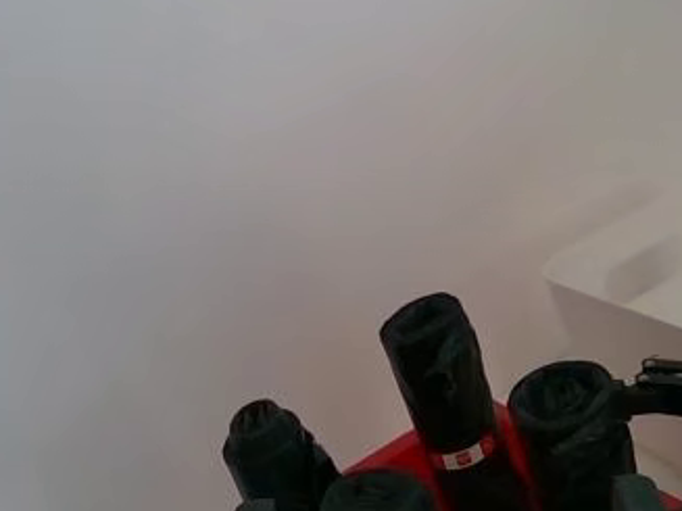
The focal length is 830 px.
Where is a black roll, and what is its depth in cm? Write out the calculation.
Pixel: (430, 341)
Edges: (429, 449), (495, 424)
Size in the image = sqrt((495 - 429)^2 + (449 - 424)^2) = 71 px
True size: about 3.6 cm
Distance = focal length * true size / size in the image = 830 * 3.6 / 71 = 42.1 cm
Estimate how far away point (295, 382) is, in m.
0.55
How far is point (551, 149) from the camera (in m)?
0.62
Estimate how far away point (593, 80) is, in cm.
62.2
